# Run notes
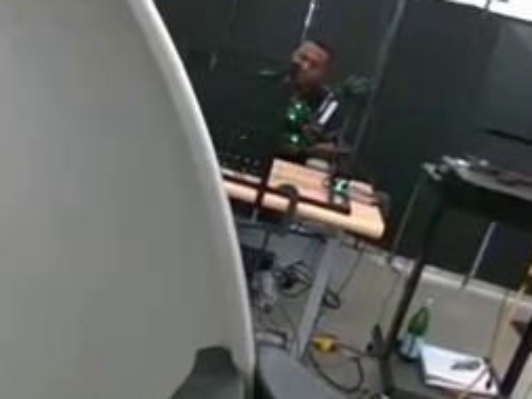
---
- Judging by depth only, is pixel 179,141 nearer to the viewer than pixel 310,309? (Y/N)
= Y
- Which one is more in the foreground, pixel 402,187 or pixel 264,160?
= pixel 264,160
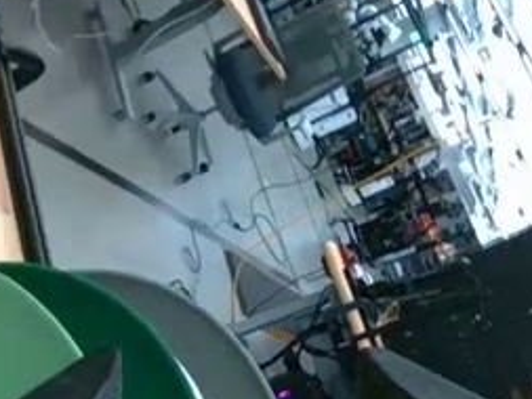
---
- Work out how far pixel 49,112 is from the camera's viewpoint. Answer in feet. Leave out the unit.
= 8.6
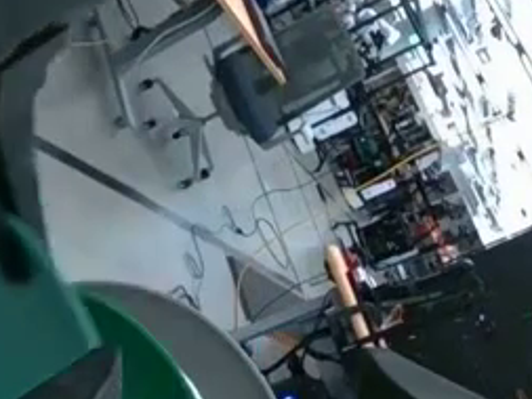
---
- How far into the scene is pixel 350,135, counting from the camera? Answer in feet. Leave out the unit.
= 15.1
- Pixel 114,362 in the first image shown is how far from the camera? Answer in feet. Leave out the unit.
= 0.4
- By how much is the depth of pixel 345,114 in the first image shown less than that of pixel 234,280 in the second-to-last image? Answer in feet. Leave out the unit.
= 3.3
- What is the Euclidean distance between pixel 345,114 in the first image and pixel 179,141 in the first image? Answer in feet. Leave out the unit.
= 8.8
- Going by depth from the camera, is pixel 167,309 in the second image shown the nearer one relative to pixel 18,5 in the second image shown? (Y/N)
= Y
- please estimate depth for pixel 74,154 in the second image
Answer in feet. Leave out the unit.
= 8.7
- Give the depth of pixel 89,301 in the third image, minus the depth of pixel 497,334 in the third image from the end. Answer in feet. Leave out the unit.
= -9.2
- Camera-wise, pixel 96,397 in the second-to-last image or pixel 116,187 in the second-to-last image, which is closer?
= pixel 96,397 in the second-to-last image
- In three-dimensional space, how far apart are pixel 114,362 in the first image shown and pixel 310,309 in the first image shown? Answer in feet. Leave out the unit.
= 8.4
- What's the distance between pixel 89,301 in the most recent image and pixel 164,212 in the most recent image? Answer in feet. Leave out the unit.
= 9.7
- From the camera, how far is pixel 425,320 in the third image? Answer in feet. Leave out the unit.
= 8.3
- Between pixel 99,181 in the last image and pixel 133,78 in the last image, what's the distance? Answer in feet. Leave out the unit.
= 3.0
